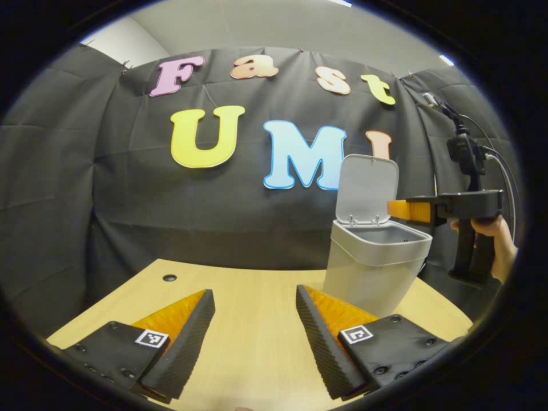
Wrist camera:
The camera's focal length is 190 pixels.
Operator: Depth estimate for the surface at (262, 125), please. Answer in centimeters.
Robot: 67.2
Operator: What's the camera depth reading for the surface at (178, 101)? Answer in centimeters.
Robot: 63.3
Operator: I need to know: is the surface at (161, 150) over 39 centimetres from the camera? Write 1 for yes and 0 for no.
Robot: 1
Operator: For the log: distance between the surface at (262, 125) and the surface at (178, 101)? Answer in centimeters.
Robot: 42.8
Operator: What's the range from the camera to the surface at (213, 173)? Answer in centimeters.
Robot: 68.7
